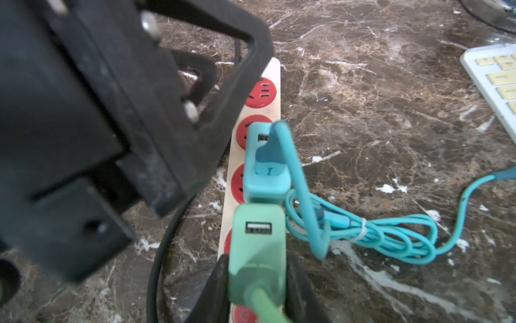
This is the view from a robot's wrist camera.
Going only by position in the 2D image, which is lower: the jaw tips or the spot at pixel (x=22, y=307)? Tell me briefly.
In the 2D image, the spot at pixel (x=22, y=307) appears lower than the jaw tips.

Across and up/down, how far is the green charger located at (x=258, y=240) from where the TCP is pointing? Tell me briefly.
Approximately 0 millimetres right and 22 millimetres up.

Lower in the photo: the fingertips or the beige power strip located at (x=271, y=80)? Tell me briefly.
The fingertips are lower in the photo.

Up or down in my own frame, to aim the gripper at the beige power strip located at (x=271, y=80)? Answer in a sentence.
Move the gripper up.

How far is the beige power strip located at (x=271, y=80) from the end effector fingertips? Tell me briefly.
About 158 millimetres.

